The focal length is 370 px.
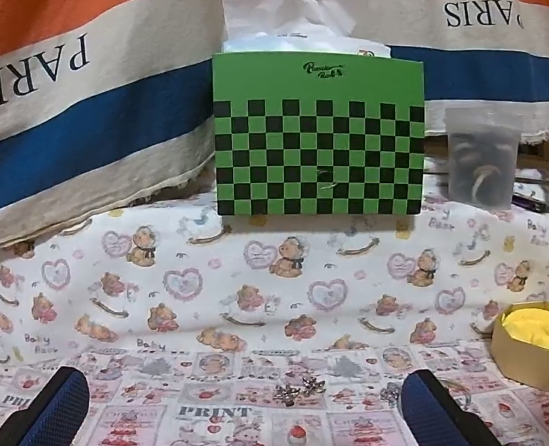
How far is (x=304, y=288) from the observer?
1.096 feet

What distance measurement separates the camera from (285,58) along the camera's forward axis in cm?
27.1

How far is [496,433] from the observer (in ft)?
0.68

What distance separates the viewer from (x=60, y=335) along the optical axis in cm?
33.1

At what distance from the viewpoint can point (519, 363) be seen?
0.27 m

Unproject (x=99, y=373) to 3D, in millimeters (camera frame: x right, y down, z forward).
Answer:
(-163, 139, 297)

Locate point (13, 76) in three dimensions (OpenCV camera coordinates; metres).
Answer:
(-0.227, -0.140, 0.252)

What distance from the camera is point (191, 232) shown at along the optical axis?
1.053 feet

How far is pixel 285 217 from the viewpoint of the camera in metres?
0.32

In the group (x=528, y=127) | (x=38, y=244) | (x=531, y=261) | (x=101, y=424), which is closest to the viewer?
(x=101, y=424)

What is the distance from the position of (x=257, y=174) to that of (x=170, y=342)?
187 millimetres

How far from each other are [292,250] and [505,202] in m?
0.25

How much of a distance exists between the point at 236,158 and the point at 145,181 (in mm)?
105

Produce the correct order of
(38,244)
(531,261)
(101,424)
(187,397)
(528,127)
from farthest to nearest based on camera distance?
(528,127), (531,261), (38,244), (187,397), (101,424)

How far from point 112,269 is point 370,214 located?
24.3 cm

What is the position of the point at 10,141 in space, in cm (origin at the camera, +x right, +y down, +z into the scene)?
(-23.4, -8.1, 26.7)

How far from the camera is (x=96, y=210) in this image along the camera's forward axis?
320 millimetres

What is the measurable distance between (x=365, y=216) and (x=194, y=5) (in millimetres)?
253

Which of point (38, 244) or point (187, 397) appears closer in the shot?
point (187, 397)

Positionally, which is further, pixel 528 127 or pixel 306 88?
pixel 528 127

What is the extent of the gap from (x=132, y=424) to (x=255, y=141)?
0.772 feet

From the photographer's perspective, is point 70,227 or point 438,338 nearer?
point 70,227

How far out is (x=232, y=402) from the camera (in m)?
0.26
